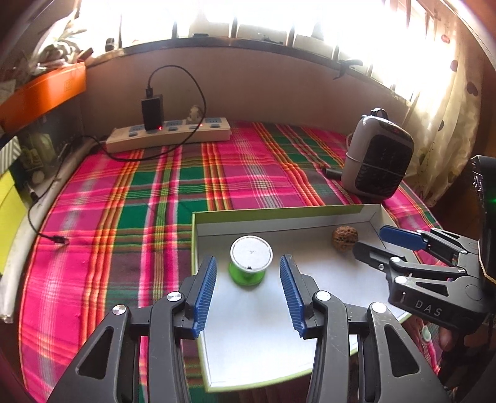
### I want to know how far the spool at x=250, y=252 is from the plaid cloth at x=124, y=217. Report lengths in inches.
6.3

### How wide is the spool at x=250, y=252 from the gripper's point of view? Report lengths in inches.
1.2

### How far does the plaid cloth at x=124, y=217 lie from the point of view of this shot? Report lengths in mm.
196

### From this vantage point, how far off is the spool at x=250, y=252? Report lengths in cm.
15.0

